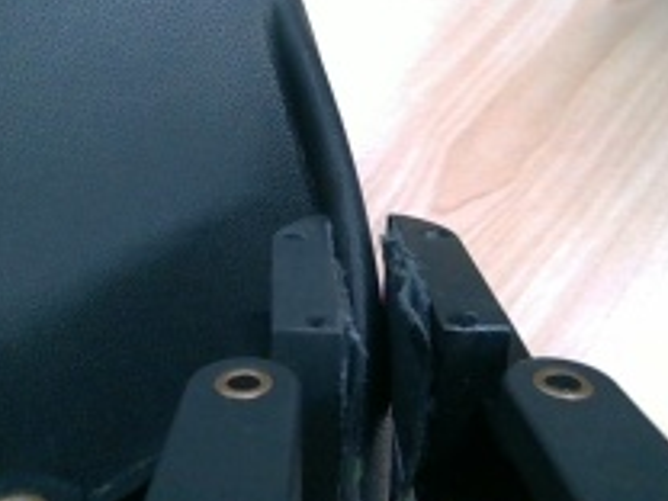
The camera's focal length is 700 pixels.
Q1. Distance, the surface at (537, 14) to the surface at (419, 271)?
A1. ~0.204 m

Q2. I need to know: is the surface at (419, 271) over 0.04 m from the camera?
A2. Yes

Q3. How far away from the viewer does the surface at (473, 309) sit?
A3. About 0.079 m.

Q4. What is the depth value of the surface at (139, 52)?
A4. Roughly 0.121 m.

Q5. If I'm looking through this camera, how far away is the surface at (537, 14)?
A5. It's 0.262 m away.

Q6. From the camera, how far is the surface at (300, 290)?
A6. Roughly 0.085 m from the viewpoint.

